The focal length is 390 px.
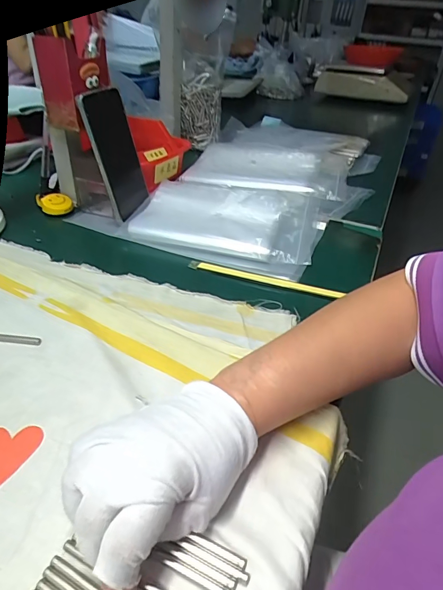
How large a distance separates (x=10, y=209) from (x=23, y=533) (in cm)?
45.2

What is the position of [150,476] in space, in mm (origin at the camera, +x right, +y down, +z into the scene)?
(-37, 95, 205)

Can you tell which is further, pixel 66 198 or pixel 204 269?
pixel 66 198

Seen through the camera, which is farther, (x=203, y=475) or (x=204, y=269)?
(x=204, y=269)

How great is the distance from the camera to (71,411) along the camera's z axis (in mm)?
302

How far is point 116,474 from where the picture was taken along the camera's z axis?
0.678 feet

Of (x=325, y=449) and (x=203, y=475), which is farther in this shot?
(x=325, y=449)

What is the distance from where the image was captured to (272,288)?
1.482 feet

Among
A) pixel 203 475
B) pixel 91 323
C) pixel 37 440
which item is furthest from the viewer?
pixel 91 323

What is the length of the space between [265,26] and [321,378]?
2197 millimetres

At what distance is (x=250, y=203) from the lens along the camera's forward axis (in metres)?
0.548

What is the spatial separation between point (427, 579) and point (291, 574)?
0.095 m

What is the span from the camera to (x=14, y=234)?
1.683ft

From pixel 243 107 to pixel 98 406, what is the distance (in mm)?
1119

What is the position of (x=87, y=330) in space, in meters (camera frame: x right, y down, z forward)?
(-0.127, 0.033, 0.372)

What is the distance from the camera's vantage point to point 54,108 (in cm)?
47.6

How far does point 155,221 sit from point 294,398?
0.323m

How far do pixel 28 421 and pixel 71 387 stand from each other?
1.52 inches

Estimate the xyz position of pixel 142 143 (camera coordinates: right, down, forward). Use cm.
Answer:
(-13.7, -26.1, 67.9)

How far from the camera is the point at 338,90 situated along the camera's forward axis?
4.512ft

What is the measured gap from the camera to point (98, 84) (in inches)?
19.10

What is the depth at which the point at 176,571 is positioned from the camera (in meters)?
0.221

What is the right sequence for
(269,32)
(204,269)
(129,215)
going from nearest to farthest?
(204,269) < (129,215) < (269,32)
